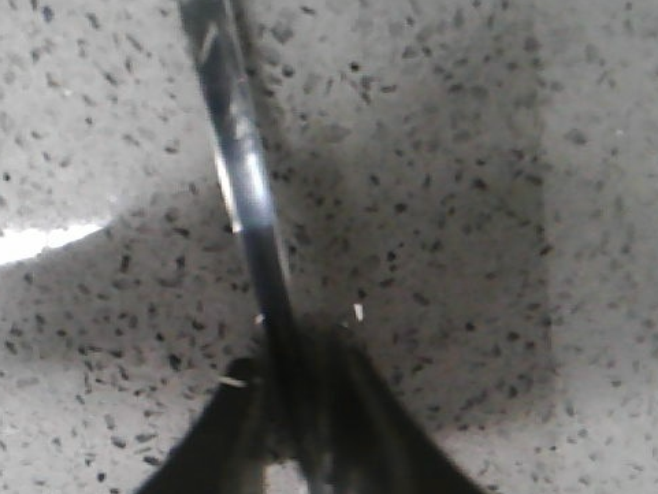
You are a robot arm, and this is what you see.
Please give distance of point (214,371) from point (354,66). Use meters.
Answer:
0.060m
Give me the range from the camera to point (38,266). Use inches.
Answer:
4.5in
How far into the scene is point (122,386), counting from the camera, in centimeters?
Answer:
12.3cm
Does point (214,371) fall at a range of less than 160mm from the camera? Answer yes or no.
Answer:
Yes
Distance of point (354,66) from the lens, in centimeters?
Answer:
11.2cm
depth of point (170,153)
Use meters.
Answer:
0.112m
